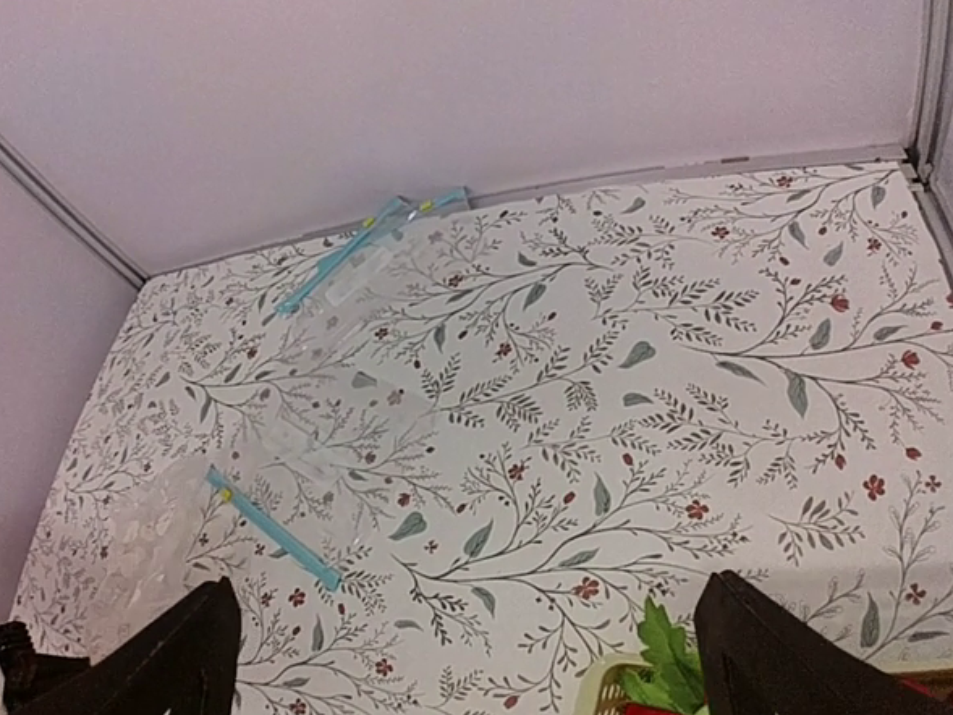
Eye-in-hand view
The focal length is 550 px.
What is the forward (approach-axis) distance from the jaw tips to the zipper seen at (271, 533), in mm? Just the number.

283

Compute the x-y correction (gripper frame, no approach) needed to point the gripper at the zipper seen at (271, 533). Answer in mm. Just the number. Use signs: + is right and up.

-175, -280

